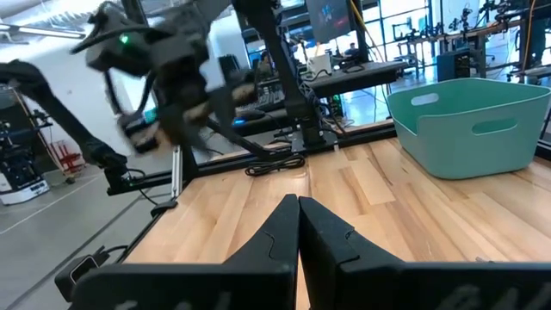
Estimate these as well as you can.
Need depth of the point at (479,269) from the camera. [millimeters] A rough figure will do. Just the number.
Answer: 36
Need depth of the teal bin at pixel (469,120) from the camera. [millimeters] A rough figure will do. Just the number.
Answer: 396
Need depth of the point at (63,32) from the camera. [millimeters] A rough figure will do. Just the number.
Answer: 3964
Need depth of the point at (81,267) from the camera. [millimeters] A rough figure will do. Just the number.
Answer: 384
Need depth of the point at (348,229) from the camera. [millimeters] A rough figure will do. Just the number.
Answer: 76
